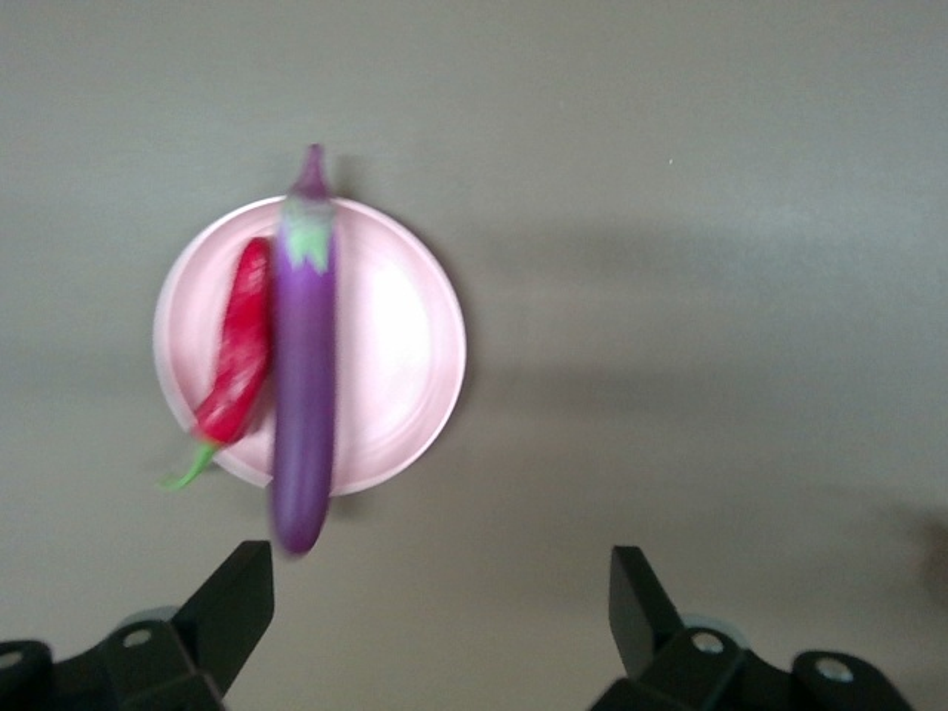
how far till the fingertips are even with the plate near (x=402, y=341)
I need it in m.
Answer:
0.233 meters ahead.
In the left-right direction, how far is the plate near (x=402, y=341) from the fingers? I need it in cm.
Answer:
Approximately 4.2 centimeters left.
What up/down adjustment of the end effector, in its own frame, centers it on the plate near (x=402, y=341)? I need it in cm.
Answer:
Shift 5.6 centimeters up.
